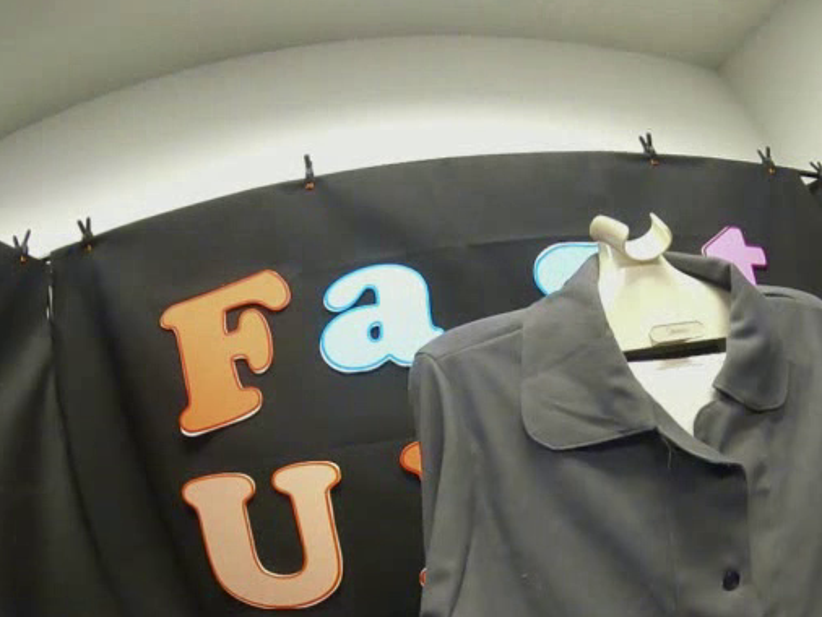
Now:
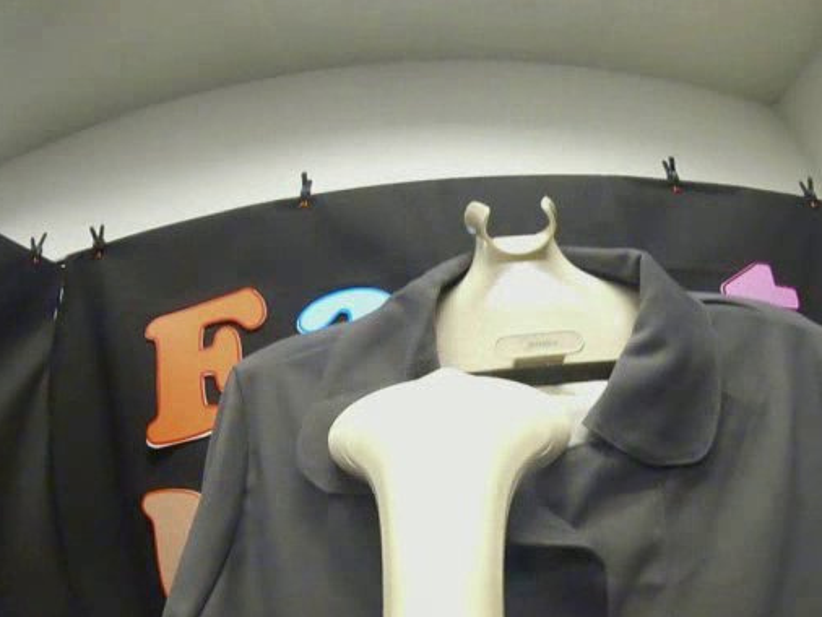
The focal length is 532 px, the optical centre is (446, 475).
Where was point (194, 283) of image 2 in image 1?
[203, 269]
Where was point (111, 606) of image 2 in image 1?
[156, 602]
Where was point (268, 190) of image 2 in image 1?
[266, 173]
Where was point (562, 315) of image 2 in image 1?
[687, 310]
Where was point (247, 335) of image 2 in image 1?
[273, 316]
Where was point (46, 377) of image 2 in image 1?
[53, 378]
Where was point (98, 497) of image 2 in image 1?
[125, 494]
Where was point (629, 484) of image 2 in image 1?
[744, 424]
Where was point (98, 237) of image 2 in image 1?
[86, 230]
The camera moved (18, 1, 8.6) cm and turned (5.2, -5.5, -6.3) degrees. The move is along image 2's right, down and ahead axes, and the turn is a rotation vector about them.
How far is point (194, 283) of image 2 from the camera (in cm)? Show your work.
Same point in image 1: (203, 269)
Lens distortion: too large to triangulate
Depth ≈ 103.7 cm
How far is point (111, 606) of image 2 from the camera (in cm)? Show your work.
Same point in image 1: (156, 602)
Lens distortion: too large to triangulate
Depth ≈ 102.5 cm
